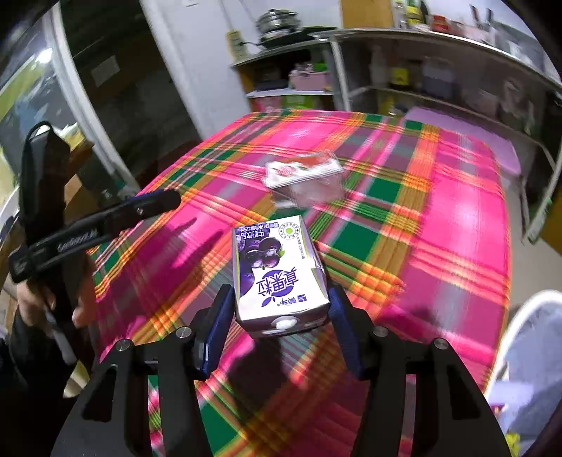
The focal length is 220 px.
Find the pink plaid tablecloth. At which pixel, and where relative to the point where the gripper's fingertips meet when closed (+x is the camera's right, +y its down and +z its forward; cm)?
[438,225], offset (14.4, -4.7, 2.9)

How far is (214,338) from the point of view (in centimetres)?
7.8

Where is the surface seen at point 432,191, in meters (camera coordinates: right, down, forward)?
(0.162, -0.048, 0.185)

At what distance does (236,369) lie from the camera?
0.131 meters

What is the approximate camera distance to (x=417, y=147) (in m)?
0.241

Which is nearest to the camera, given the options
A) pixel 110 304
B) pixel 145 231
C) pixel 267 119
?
pixel 110 304

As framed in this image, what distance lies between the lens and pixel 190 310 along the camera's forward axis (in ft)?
0.573

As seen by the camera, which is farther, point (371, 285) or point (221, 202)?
point (221, 202)

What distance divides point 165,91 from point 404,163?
3338mm

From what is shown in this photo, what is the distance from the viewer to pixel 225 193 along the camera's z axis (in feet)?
0.917

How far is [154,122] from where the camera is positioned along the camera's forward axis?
2390 millimetres

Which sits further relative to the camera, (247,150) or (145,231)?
(247,150)

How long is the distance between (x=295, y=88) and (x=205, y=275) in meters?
1.109

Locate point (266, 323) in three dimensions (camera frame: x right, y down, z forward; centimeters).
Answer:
(-0.7, 4.7, 11.1)

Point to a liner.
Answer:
[530, 355]

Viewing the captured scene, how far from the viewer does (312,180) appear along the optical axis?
194 mm

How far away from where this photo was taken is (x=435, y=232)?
155 millimetres

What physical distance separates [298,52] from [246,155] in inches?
40.36

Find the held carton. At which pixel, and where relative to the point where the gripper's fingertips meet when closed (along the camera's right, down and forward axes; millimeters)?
(281, 275), offset (0, -14, -5)

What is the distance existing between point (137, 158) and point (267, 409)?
3316 millimetres
